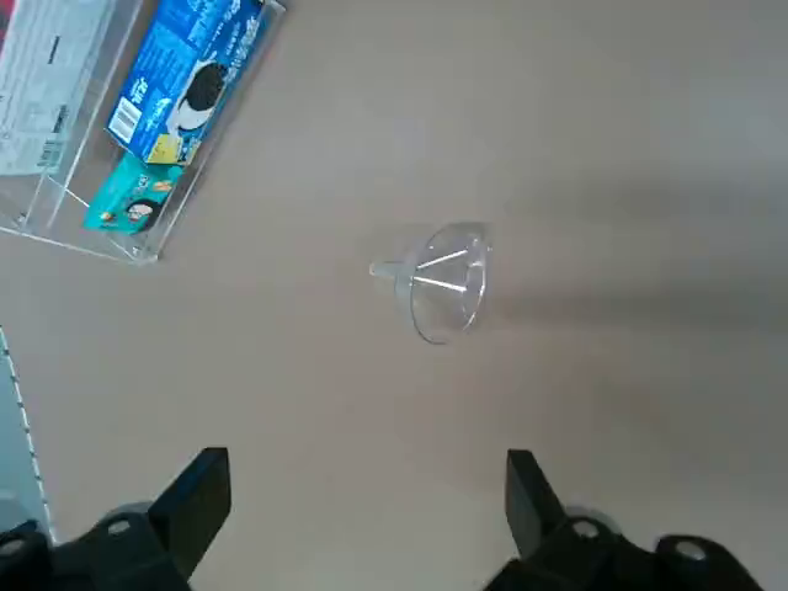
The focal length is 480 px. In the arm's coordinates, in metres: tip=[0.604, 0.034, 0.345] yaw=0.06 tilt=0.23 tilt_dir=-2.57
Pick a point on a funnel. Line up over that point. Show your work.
Funnel: pixel (443, 287)
Going straight down, the gripper lands at: (462, 272)
Error right in the image ≈ -0.018 m
Error up in the image ≈ -0.016 m
Image right, in the arm's axes = (cos(yaw), sin(yaw)) = (cos(0.06), sin(0.06)) = (0.998, 0.060)
Image up, in the arm's axes = (-sin(yaw), cos(yaw)) = (-0.060, 0.998)
Move = error right × image right + error up × image up = -0.018 × (0.998, 0.060) + (-0.016) × (-0.060, 0.998) = (-0.017, -0.017) m
Target = tip + move = (0.604, 0.034) + (-0.017, -0.017) = (0.587, 0.017) m
Distance to move = √((-0.017)² + (-0.017)²) = 0.024 m
Lined up to begin with (within 0.02 m)? 0.024 ≥ 0.02, so no
